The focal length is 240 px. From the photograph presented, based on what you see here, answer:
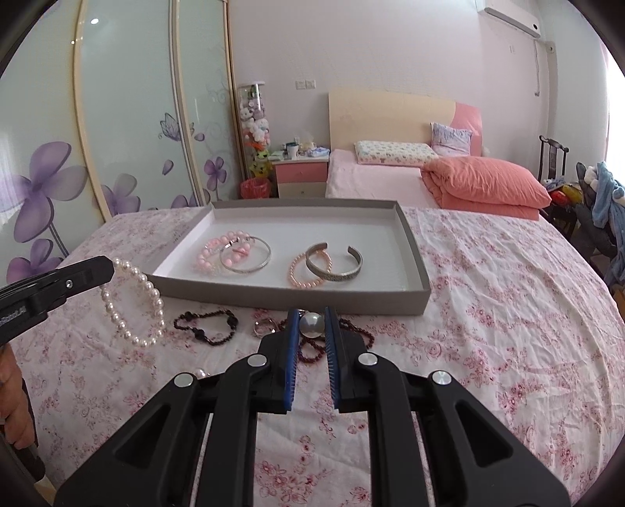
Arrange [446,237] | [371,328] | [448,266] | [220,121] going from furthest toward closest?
[220,121], [446,237], [448,266], [371,328]

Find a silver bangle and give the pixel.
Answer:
(245, 257)

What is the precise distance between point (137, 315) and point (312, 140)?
2.150 meters

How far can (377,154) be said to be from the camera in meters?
1.611

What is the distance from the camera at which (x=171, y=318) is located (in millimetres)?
230

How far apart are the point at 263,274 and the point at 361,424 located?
0.197m

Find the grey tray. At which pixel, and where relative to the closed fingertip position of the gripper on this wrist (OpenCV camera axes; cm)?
(274,296), offset (-3.7, 0.5, 9.4)

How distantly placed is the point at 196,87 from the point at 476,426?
1.962 metres

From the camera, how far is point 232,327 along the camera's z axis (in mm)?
216

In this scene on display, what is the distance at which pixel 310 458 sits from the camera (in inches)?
4.71

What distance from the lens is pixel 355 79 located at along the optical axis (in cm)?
168.9

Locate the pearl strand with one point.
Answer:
(135,308)

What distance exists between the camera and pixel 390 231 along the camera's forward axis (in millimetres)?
343

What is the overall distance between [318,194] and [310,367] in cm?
190.3

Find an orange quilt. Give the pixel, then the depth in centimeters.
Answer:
(484, 183), 88.9 centimeters

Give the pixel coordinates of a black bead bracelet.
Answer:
[207, 328]

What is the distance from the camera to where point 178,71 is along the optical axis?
1023 mm

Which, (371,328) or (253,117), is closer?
(371,328)

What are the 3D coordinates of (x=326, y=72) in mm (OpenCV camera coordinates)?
(126, -1585, 1677)

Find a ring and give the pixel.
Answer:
(263,327)

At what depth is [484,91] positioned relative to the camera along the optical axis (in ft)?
4.831

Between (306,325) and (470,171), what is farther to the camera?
(470,171)

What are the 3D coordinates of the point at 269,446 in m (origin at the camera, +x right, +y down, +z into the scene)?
(-0.030, 0.137, 0.128)
